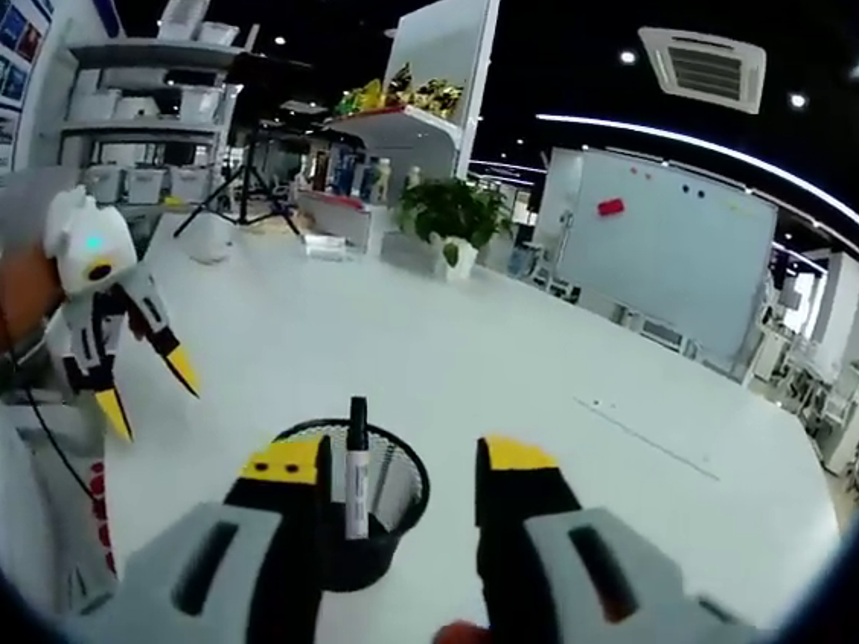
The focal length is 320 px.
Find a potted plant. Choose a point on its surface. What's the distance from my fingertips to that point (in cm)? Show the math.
Where the fingertips would meet: pixel (434, 416), depth ≈ 12.8 cm
Potted plant: pixel (454, 215), depth ≈ 86.9 cm
Ahead = object depth − fingertip depth = 86.9 − 12.8 = 74.1 cm
Right of the fingertips ≈ 11.9 cm
Down from the fingertips ≈ -24.9 cm
Total distance = √(ahead² + right² + down²) = √(74.1² + 11.9² + (-24.9)²) = 79.1 cm
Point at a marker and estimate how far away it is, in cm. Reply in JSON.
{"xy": [355, 463], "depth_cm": 16.1}
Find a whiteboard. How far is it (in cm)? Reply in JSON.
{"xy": [667, 227], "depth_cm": 88.8}
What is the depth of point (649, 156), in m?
3.398
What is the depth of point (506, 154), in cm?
521.8
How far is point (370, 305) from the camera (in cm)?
63.9
